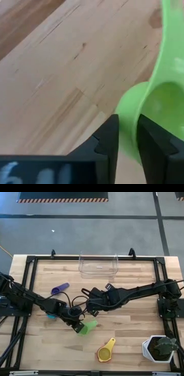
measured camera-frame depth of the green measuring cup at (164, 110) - 0.134 metres
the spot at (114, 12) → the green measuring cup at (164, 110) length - 0.093 metres
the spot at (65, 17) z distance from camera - 0.123 metres
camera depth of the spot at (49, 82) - 0.124 metres
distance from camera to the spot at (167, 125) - 0.131 metres
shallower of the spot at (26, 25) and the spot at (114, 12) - the spot at (26, 25)
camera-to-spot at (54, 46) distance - 0.122 metres
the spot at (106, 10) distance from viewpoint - 0.134 metres
